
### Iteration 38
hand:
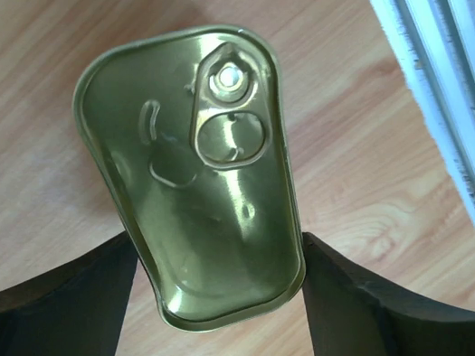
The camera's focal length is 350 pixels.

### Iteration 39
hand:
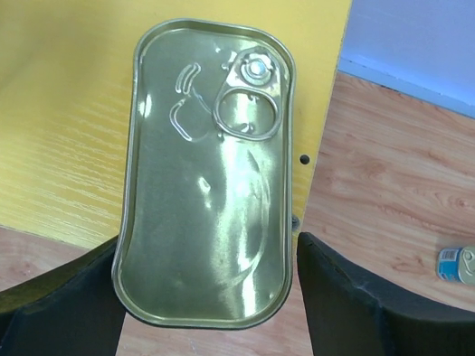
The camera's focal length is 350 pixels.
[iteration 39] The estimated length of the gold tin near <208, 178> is 0.124 m.
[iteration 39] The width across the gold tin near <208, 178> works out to 0.063 m.
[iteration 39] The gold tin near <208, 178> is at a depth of 0.134 m.
